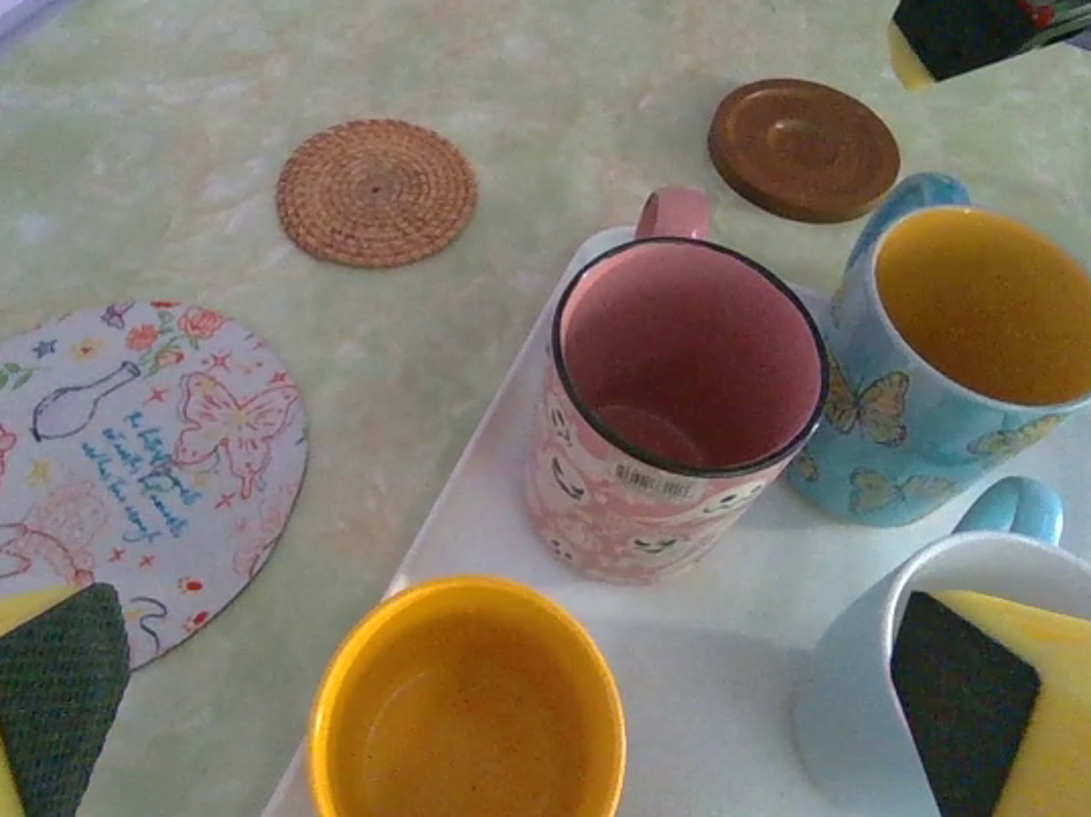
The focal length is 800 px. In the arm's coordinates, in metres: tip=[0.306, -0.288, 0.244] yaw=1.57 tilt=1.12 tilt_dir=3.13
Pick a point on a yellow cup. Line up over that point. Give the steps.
Yellow cup: pixel (467, 704)
Where the gripper would land: (485, 777)
Error right in the picture ≈ -0.007 m
Error up in the picture ≈ 0.023 m
Picture right, in the arm's axes = (cos(yaw), sin(yaw)) = (cos(1.57), sin(1.57)) = (0.001, 1.000)
Picture up, in the arm's axes = (-sin(yaw), cos(yaw)) = (-1.000, 0.001)
Move = error right × picture right + error up × picture up = -0.007 × (0.001, 1.000) + 0.023 × (-1.000, 0.001) = (-0.023, -0.007) m
Goal = tip + move = (0.306, -0.288) + (-0.023, -0.007) = (0.283, -0.295) m
Distance to move = √((-0.023)² + (-0.007)²) = 0.024 m
Already lined up (within 0.02 m)? 0.024 ≥ 0.02, so no
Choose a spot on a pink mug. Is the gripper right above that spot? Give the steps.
Pink mug: pixel (684, 386)
Where the gripper would land: (485, 777)
Error right in the picture ≈ 0.077 m
Error up in the picture ≈ 0.138 m
Picture right, in the arm's axes = (cos(yaw), sin(yaw)) = (cos(1.57), sin(1.57)) = (0.001, 1.000)
Picture up, in the arm's axes = (-sin(yaw), cos(yaw)) = (-1.000, 0.001)
Move = error right × picture right + error up × picture up = 0.077 × (0.001, 1.000) + 0.138 × (-1.000, 0.001) = (-0.138, 0.077) m
Goal = tip + move = (0.306, -0.288) + (-0.138, 0.077) = (0.168, -0.211) m
Distance to move = √((-0.138)² + 0.077²) = 0.158 m
Lined up (within 0.02 m)? 0.158 ≥ 0.02, so no
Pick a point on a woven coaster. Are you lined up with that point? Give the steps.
Woven coaster: pixel (372, 193)
Where the gripper would land: (485, 777)
Error right in the picture ≈ -0.069 m
Error up in the picture ≈ 0.276 m
Picture right, in the arm's axes = (cos(yaw), sin(yaw)) = (cos(1.57), sin(1.57)) = (0.001, 1.000)
Picture up, in the arm's axes = (-sin(yaw), cos(yaw)) = (-1.000, 0.001)
Move = error right × picture right + error up × picture up = -0.069 × (0.001, 1.000) + 0.276 × (-1.000, 0.001) = (-0.276, -0.069) m
Goal = tip + move = (0.306, -0.288) + (-0.276, -0.069) = (0.030, -0.357) m
Distance to move = √((-0.276)² + (-0.069)²) = 0.284 m
Lined up (within 0.02 m)? 0.284 ≥ 0.02, so no
